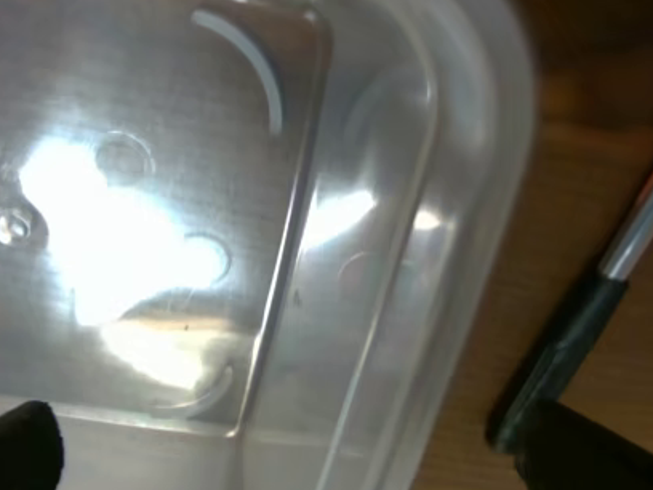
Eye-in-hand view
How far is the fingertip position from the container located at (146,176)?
approx 9.6 centimeters
